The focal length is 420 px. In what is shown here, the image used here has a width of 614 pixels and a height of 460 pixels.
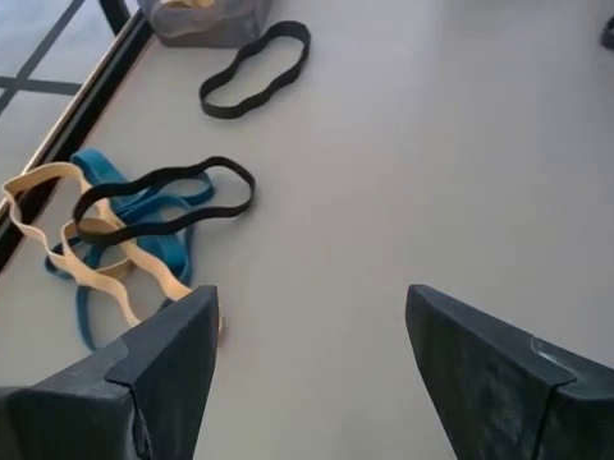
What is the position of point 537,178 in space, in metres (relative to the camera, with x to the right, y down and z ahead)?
(0.188, -0.042, 0.353)

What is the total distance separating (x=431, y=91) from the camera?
0.41 meters

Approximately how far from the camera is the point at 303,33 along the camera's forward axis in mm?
450

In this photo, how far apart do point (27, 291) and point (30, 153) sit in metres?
1.51

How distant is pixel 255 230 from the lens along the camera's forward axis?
1.120ft

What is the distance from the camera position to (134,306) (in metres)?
0.31

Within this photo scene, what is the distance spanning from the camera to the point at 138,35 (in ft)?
1.53

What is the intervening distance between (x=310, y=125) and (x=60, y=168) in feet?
0.76

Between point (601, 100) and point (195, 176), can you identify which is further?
point (601, 100)

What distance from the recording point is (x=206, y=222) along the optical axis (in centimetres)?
34.7

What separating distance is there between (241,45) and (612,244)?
1.286 ft

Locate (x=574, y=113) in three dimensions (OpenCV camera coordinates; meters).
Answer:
(0.236, -0.104, 0.385)

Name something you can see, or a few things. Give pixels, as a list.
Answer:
- tan band (78, 249)
- black band (168, 198)

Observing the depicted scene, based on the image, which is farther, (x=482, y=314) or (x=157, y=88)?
(x=157, y=88)

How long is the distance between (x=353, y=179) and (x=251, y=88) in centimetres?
15.6

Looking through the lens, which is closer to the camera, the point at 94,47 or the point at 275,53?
the point at 275,53

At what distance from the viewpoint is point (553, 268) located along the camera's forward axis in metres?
0.31

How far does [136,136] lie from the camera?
0.40m
